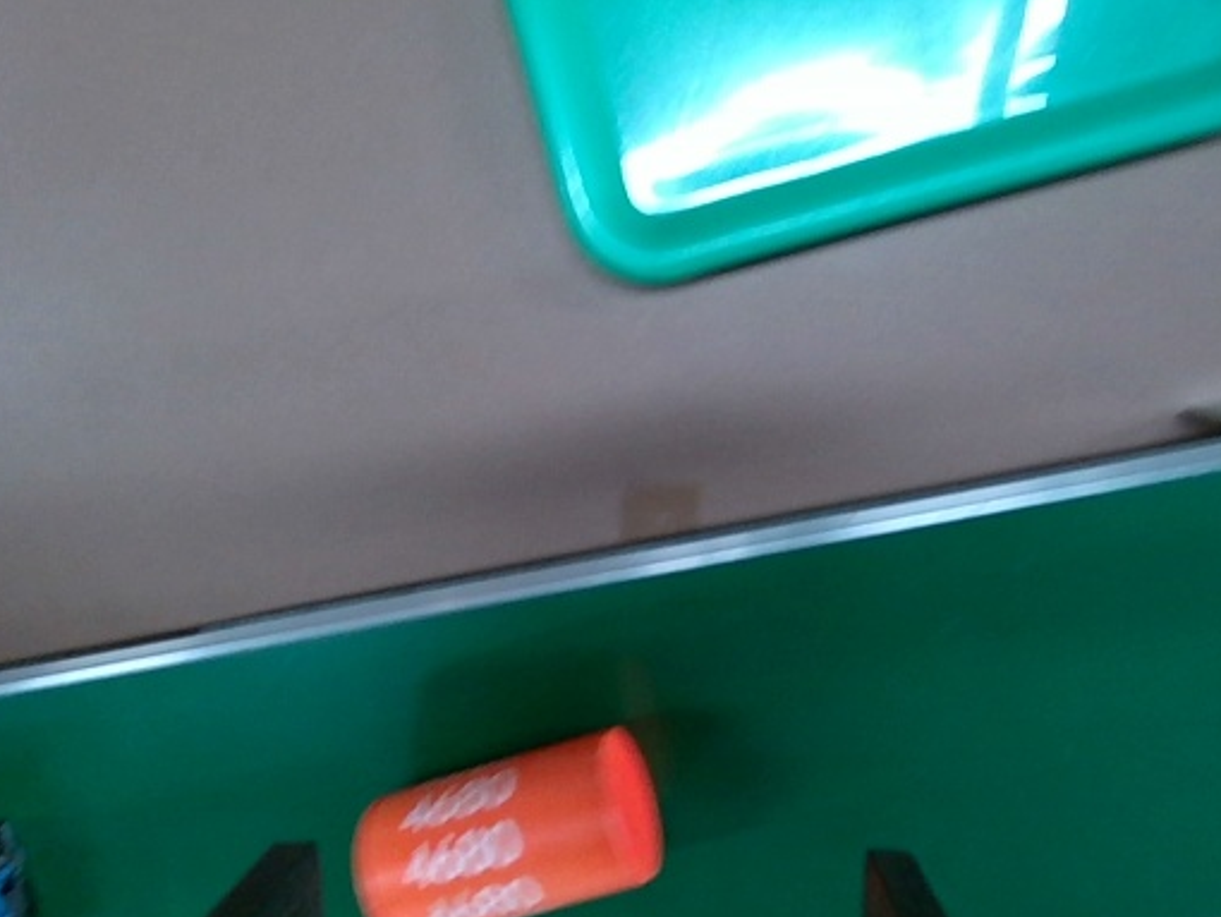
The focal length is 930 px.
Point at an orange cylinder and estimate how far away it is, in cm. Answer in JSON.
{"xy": [511, 836], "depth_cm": 25.3}
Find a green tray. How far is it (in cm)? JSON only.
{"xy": [681, 247], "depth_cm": 29.6}
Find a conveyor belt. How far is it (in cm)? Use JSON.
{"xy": [1085, 657], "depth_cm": 27.0}
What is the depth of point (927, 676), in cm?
27.5
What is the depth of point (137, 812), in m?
0.31
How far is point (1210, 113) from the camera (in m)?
0.28
